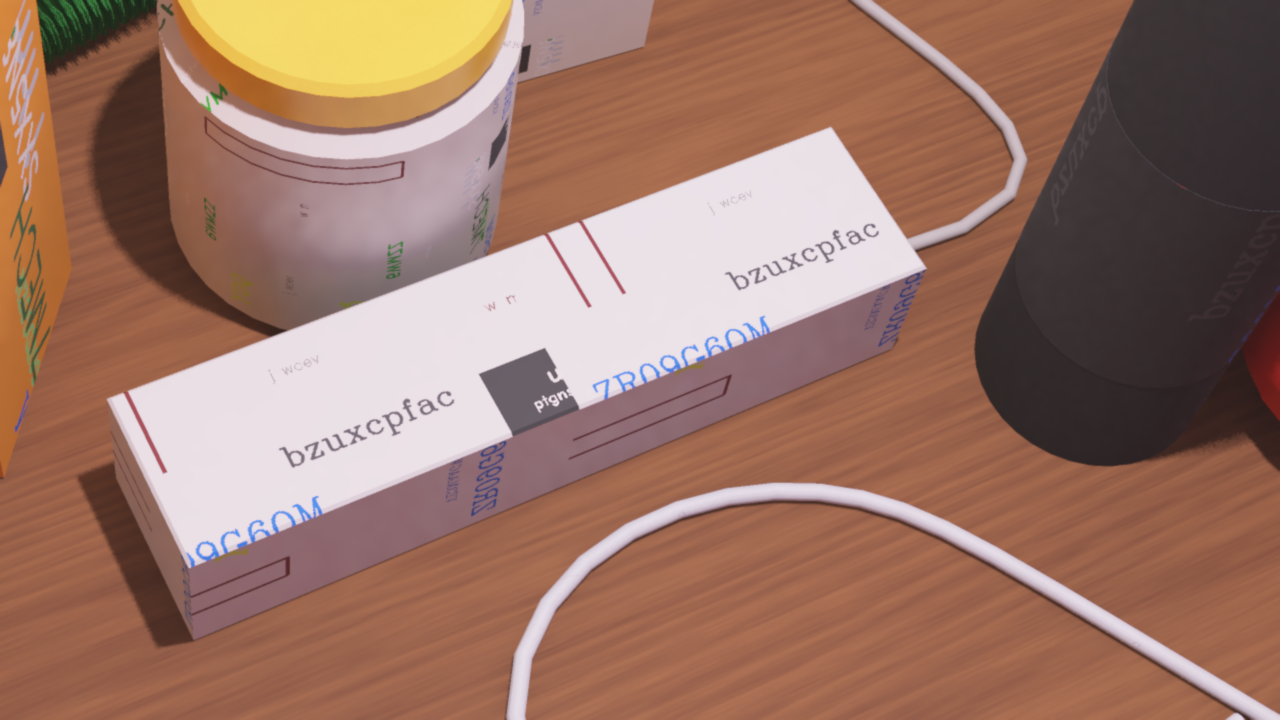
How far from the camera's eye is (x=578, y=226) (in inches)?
22.52

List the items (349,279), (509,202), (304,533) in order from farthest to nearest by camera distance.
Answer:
(509,202) → (349,279) → (304,533)

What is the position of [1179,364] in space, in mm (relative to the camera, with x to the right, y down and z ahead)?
(127, 1, 561)

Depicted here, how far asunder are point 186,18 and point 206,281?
9.1 cm

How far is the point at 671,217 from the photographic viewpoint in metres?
0.577

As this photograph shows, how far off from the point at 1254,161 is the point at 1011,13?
7.67 inches

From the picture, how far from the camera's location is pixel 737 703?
0.557 meters

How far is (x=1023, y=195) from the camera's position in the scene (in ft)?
2.113

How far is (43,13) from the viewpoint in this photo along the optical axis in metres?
0.604

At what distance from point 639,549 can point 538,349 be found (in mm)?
58

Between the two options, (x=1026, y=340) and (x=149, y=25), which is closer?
(x=1026, y=340)

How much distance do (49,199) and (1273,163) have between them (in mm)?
274

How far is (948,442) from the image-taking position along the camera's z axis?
601 millimetres

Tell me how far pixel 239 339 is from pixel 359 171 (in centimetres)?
8.1

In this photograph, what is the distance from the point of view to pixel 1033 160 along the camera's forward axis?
0.651 metres

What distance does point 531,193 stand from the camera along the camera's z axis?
24.54 inches

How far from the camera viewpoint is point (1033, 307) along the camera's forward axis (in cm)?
57.3

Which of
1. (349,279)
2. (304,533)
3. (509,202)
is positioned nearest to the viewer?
(304,533)

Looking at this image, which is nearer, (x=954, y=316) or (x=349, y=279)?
(x=349, y=279)

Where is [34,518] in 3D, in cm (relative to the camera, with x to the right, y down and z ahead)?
(-14.1, 3.7, 55.8)

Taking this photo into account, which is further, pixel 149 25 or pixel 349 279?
pixel 149 25

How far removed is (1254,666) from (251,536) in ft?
0.802

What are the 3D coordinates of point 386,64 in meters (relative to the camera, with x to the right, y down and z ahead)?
(-0.054, -0.063, 0.512)
